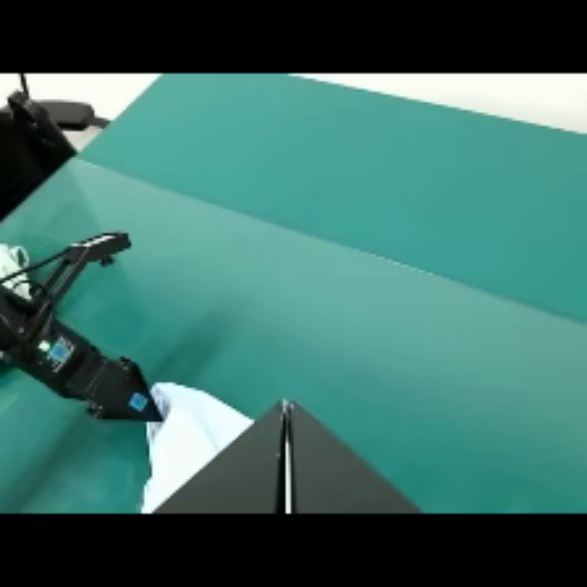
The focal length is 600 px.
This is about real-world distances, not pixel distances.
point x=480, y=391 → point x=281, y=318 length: 23.3 cm
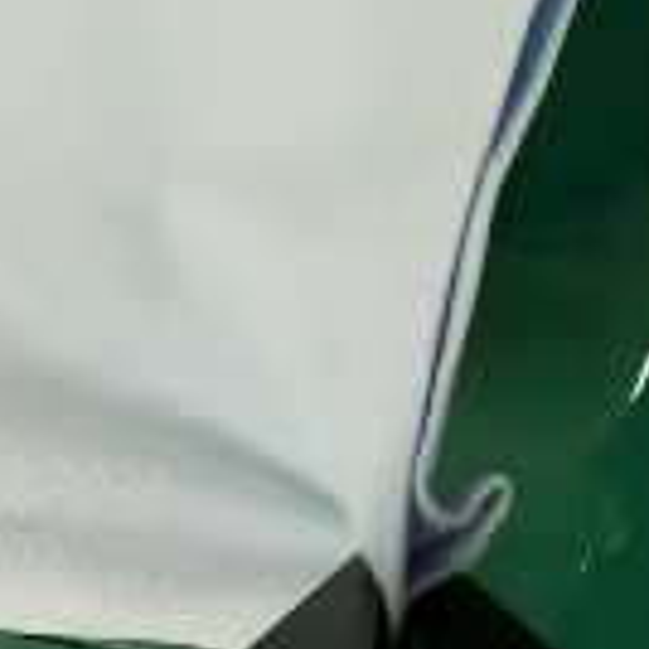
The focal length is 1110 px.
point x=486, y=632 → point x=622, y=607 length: 14.9 cm
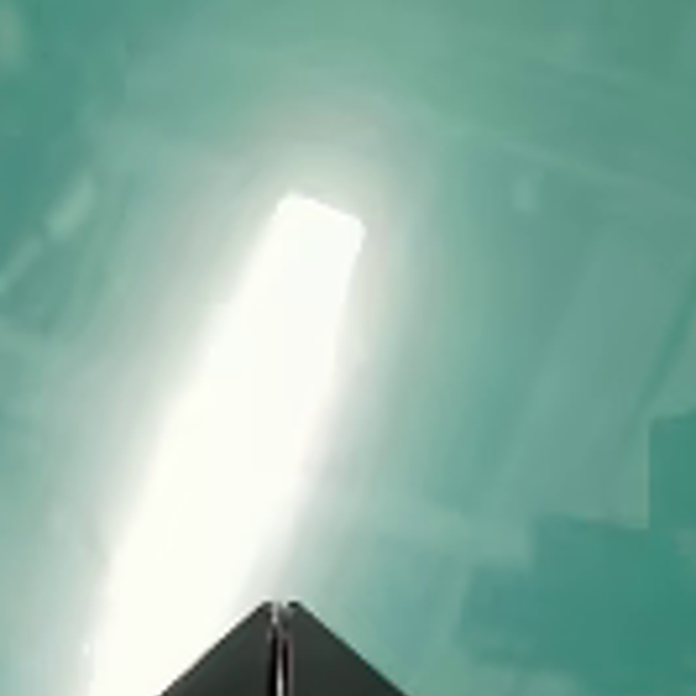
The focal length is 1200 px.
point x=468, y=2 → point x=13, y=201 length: 13.2 cm
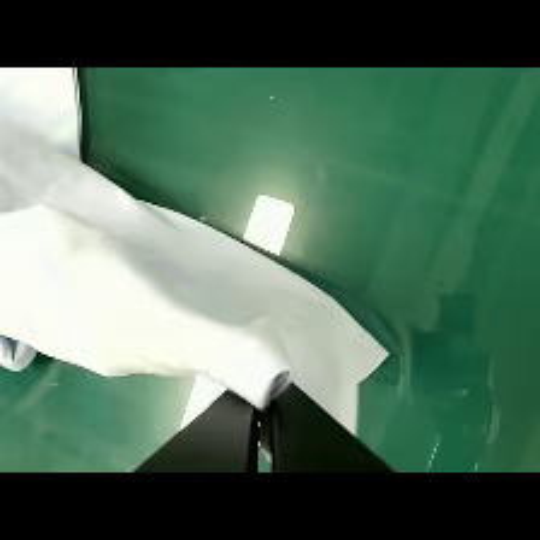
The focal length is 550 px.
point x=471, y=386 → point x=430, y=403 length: 2.7 cm
